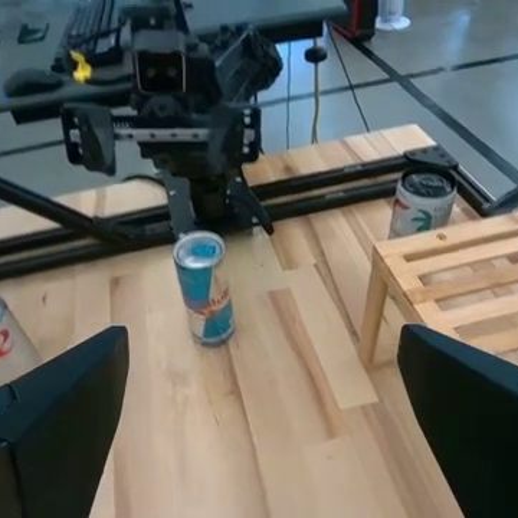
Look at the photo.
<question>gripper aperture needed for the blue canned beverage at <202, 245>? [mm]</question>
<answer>That'd be about 47 mm.</answer>
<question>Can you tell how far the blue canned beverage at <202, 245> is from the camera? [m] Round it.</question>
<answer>0.47 m or so.</answer>
